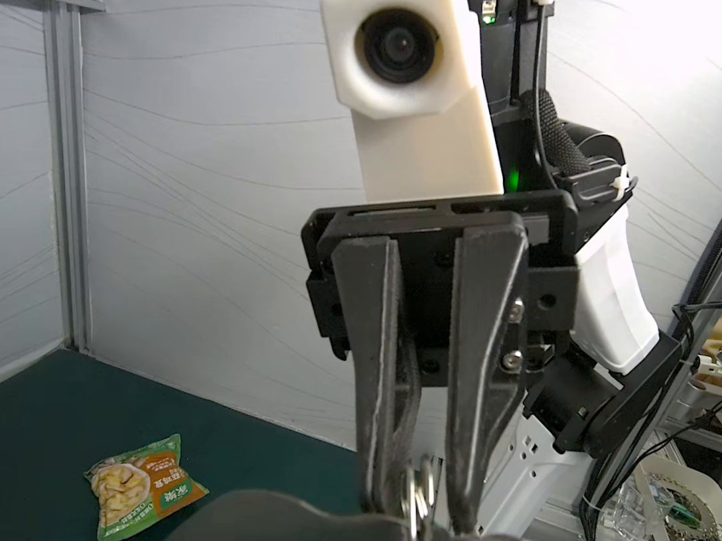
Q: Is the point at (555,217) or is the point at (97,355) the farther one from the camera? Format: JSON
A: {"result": "point at (97,355)"}
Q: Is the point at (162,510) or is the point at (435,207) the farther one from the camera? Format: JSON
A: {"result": "point at (162,510)"}
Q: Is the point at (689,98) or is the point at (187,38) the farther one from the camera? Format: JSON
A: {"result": "point at (187,38)"}
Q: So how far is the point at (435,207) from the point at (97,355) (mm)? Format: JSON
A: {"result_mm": 998}
